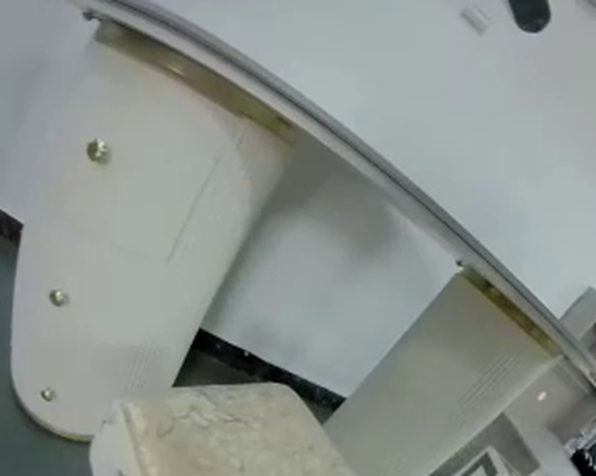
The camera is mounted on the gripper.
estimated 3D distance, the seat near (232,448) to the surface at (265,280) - 67.1 centimetres
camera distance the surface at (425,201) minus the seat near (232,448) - 6.4 centimetres
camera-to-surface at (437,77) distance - 82.4 centimetres
